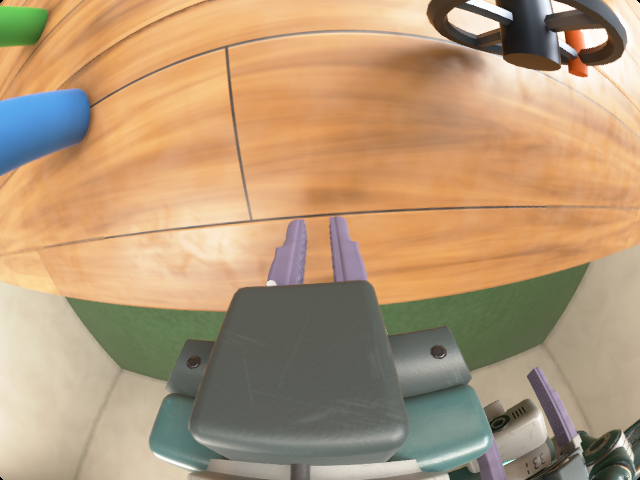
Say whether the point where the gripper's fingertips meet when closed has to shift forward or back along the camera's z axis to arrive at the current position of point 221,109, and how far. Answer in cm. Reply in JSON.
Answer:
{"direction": "back", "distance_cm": 2.2}

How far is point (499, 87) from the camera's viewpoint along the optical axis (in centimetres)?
13.0

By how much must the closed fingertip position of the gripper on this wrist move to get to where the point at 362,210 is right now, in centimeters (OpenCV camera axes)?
(3.5, -1.5, 1.9)

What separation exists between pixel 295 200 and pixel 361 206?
52 mm

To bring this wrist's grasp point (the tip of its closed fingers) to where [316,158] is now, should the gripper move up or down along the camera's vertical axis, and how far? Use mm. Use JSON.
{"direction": "up", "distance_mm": 51}

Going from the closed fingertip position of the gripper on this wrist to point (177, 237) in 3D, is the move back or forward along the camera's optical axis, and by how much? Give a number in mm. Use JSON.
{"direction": "forward", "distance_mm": 29}

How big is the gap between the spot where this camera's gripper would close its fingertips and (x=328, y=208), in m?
0.026

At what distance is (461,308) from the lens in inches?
51.90

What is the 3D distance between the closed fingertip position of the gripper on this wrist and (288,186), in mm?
40

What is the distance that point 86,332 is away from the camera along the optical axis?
1.553 meters

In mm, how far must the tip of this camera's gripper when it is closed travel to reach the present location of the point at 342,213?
31

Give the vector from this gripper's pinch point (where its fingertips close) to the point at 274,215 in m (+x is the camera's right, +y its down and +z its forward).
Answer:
(-0.035, -0.012, 0.020)

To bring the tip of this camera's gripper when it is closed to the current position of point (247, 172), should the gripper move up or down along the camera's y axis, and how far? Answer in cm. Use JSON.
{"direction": "up", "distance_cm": 4.3}

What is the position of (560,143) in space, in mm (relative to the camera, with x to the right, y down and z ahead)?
(253, -102, 145)

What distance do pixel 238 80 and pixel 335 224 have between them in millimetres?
124

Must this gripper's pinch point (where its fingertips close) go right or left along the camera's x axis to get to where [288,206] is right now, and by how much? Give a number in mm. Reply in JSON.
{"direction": "left", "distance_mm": 23}

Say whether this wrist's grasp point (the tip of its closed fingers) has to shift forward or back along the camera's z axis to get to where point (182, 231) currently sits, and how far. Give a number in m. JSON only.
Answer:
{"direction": "forward", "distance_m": 0.026}

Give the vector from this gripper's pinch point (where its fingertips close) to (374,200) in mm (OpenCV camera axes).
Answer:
(44, -23, 15)

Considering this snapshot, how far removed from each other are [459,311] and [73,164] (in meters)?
1.753

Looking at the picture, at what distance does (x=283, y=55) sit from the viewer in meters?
0.129
